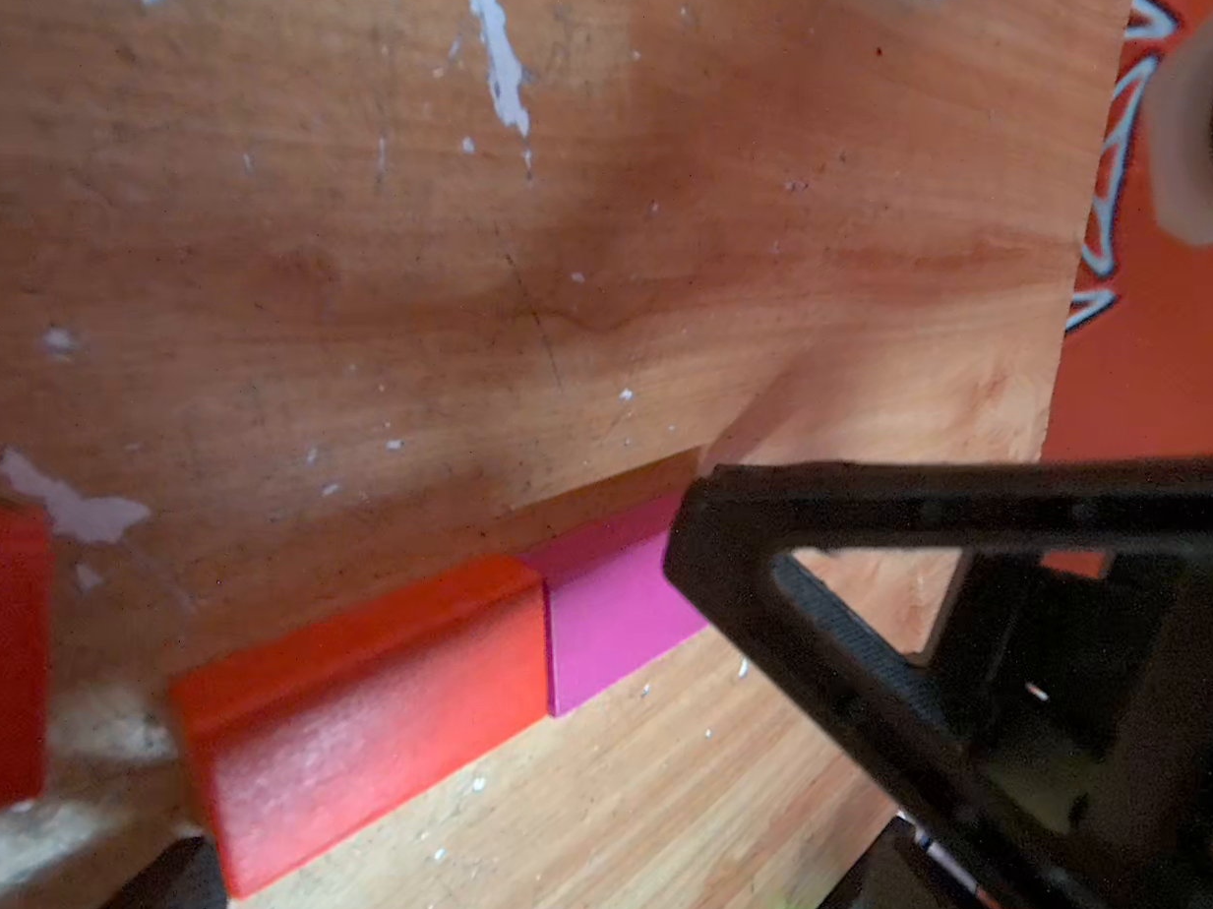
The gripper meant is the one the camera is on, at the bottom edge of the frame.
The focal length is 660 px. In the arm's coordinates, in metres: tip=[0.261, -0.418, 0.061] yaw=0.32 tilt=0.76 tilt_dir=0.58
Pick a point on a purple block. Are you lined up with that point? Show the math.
Purple block: at (626, 618)
Where the gripper would land if lowered vertically: (446, 780)
Offset right in the image: about 0.043 m
Offset up in the image: about 0.014 m
Image right, in the arm's axes = (cos(yaw), sin(yaw)) = (cos(0.32), sin(0.32)) = (0.949, 0.315)
Image up, in the arm's axes = (-sin(yaw), cos(yaw)) = (-0.315, 0.949)
Move = offset right * image right + offset up * image up = 0.043 * (0.949, 0.315) + 0.014 * (-0.315, 0.949) = (0.036, 0.027) m
Goal = tip + move = (0.261, -0.418) + (0.036, 0.027) = (0.297, -0.391) m
Length of the move = sqrt(0.036^2 + 0.027^2) = 0.045 m
Lined up (within 0.02 m)? 0.045 >= 0.02, so no
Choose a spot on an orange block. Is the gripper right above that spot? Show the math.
Orange block: at (344, 716)
Where the gripper would land if lowered vertically: (446, 780)
Offset right in the image: about -0.017 m
Offset up in the image: about 0.019 m
Image right, in the arm's axes = (cos(yaw), sin(yaw)) = (cos(0.32), sin(0.32)) = (0.949, 0.315)
Image up, in the arm's axes = (-sin(yaw), cos(yaw)) = (-0.315, 0.949)
Move = offset right * image right + offset up * image up = -0.017 * (0.949, 0.315) + 0.019 * (-0.315, 0.949) = (-0.022, 0.013) m
Goal = tip + move = (0.261, -0.418) + (-0.022, 0.013) = (0.239, -0.405) m
Length of the move = sqrt((-0.022)^2 + 0.013^2) = 0.026 m
Lined up (within 0.02 m)? 0.026 >= 0.02, so no
